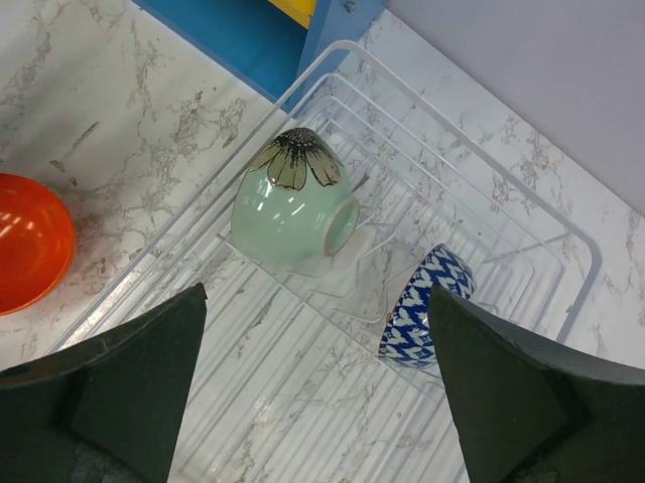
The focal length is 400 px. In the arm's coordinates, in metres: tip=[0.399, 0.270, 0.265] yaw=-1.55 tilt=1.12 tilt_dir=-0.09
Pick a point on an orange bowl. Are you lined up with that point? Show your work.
Orange bowl: at (36, 226)
Going straight down, the gripper lands at: (262, 323)
Gap right in the picture ≈ -0.195 m
Gap up in the picture ≈ 0.077 m
Picture right, in the arm's axes = (cos(yaw), sin(yaw)) = (cos(-1.55), sin(-1.55)) = (0.021, -1.000)
Picture up, in the arm's axes = (-sin(yaw), cos(yaw)) = (1.000, 0.021)
Move = gap right · picture right + gap up · picture up = -0.195 · (0.021, -1.000) + 0.077 · (1.000, 0.021) = (0.073, 0.197) m
Target = tip + move = (0.399, 0.270) + (0.073, 0.197) = (0.472, 0.467) m
Distance to move = √(0.073² + 0.197²) = 0.210 m
Lined up (within 0.02 m)? 0.210 ≥ 0.02, so no
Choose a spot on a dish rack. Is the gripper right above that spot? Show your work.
Dish rack: at (294, 401)
Going straight down, the gripper lands at: (262, 323)
Gap right in the picture ≈ 0.033 m
Gap up in the picture ≈ -0.075 m
Picture right, in the arm's axes = (cos(yaw), sin(yaw)) = (cos(-1.55), sin(-1.55)) = (0.021, -1.000)
Picture up, in the arm's axes = (-sin(yaw), cos(yaw)) = (1.000, 0.021)
Move = gap right · picture right + gap up · picture up = 0.033 · (0.021, -1.000) + (-0.075) · (1.000, 0.021) = (-0.074, -0.035) m
Target = tip + move = (0.399, 0.270) + (-0.074, -0.035) = (0.325, 0.235) m
Distance to move = √((-0.074)² + (-0.035)²) = 0.082 m
Lined up (within 0.02 m)? 0.082 ≥ 0.02, so no
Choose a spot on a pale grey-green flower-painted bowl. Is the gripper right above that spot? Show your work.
Pale grey-green flower-painted bowl: at (296, 205)
Going straight down, the gripper lands at: (262, 323)
Gap right in the picture ≈ 0.012 m
Gap up in the picture ≈ 0.078 m
Picture right, in the arm's axes = (cos(yaw), sin(yaw)) = (cos(-1.55), sin(-1.55)) = (0.021, -1.000)
Picture up, in the arm's axes = (-sin(yaw), cos(yaw)) = (1.000, 0.021)
Move = gap right · picture right + gap up · picture up = 0.012 · (0.021, -1.000) + 0.078 · (1.000, 0.021) = (0.078, -0.010) m
Target = tip + move = (0.399, 0.270) + (0.078, -0.010) = (0.477, 0.260) m
Distance to move = √(0.078² + (-0.010)²) = 0.079 m
Lined up (within 0.02 m)? 0.079 ≥ 0.02, so no
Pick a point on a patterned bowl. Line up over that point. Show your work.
Patterned bowl: at (406, 346)
Going straight down, the gripper lands at: (262, 323)
Gap right in the picture ≈ 0.104 m
Gap up in the picture ≈ -0.021 m
Picture right, in the arm's axes = (cos(yaw), sin(yaw)) = (cos(-1.55), sin(-1.55)) = (0.021, -1.000)
Picture up, in the arm's axes = (-sin(yaw), cos(yaw)) = (1.000, 0.021)
Move = gap right · picture right + gap up · picture up = 0.104 · (0.021, -1.000) + (-0.021) · (1.000, 0.021) = (-0.019, -0.104) m
Target = tip + move = (0.399, 0.270) + (-0.019, -0.104) = (0.380, 0.166) m
Distance to move = √((-0.019)² + (-0.104)²) = 0.106 m
Lined up before the move (within 0.02 m)? 0.106 ≥ 0.02, so no
